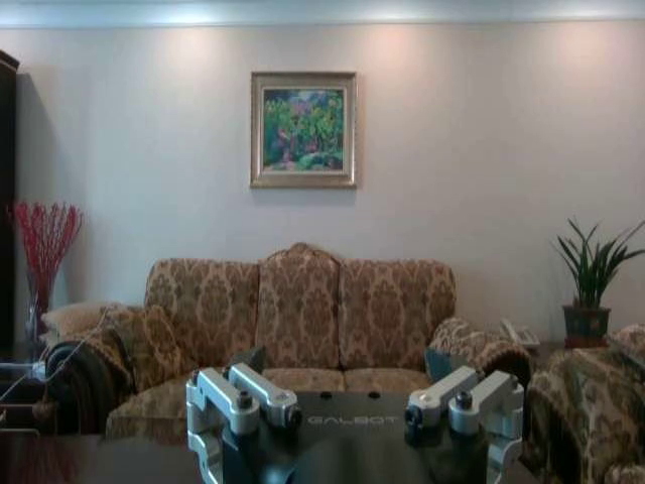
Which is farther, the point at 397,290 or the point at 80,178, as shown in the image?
the point at 80,178

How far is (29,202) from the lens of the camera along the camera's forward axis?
245.6cm

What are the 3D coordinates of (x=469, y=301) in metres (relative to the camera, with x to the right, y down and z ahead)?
(1.049, 0.299, 2.378)

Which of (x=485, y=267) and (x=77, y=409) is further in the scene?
(x=485, y=267)

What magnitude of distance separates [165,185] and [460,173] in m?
2.182

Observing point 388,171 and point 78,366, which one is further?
point 388,171

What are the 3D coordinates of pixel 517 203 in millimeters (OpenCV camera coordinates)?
(1406, -241, 2380)

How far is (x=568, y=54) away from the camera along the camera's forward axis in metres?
2.372

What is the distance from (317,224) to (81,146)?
1.849 metres

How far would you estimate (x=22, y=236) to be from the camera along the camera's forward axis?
2212 millimetres

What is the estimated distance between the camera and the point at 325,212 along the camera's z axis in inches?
95.51

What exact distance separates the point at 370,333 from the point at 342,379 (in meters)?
0.305

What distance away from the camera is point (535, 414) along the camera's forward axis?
138.1cm

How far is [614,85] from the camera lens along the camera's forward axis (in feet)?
7.714

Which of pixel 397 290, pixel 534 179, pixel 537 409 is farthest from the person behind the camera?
pixel 534 179

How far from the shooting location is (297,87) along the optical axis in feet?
7.932

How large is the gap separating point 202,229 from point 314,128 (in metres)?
1.006

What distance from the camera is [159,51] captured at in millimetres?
2471

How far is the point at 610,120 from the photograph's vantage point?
7.710ft

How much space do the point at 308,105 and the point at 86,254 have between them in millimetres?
1863

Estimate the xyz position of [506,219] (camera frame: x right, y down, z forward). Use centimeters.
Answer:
(132.4, -15.2, 238.1)

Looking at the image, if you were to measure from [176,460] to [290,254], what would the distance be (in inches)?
53.93

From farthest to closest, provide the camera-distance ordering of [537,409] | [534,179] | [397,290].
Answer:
1. [534,179]
2. [397,290]
3. [537,409]
